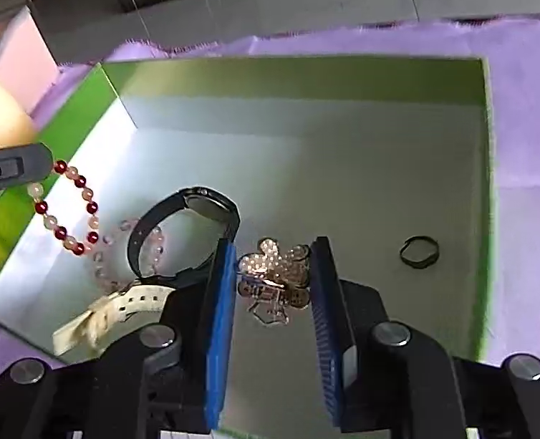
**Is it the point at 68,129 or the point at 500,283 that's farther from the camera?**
The point at 68,129

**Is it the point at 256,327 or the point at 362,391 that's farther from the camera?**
The point at 256,327

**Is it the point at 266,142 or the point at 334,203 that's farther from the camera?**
The point at 266,142

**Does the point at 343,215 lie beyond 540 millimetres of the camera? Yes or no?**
No

